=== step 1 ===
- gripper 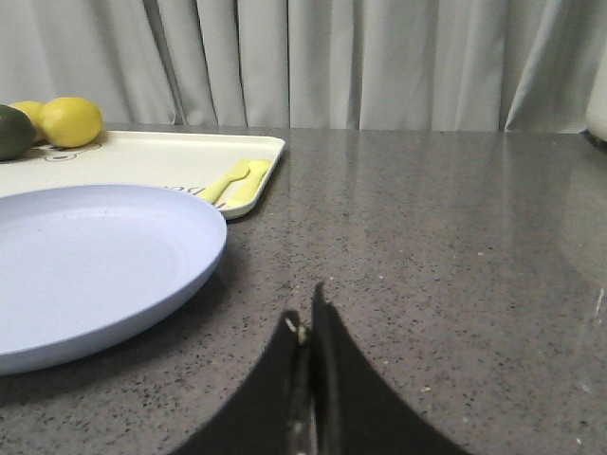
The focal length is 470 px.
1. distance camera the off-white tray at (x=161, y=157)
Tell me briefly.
Close to 58.3 cm.
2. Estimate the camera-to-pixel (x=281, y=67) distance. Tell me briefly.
Around 72.6 cm.
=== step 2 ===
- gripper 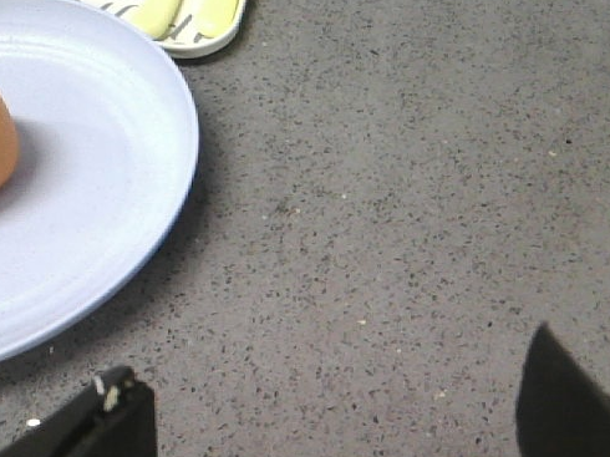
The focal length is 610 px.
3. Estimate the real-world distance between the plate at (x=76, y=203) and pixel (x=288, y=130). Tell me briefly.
I'd say 11.6 cm.
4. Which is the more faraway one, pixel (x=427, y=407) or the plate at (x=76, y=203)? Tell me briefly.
The plate at (x=76, y=203) sits farther back.
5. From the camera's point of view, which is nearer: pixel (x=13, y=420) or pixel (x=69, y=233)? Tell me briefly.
It's pixel (x=13, y=420).
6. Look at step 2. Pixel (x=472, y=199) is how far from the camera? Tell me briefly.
The camera is 31.6 cm from pixel (x=472, y=199).
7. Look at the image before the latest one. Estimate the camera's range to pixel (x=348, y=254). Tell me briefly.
That's 35.6 cm.
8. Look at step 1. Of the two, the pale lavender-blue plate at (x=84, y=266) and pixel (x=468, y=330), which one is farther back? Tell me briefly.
The pale lavender-blue plate at (x=84, y=266) is further.
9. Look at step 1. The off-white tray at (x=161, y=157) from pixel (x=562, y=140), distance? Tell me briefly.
They're about 56.0 cm apart.
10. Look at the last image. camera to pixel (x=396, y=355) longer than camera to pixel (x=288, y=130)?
No.
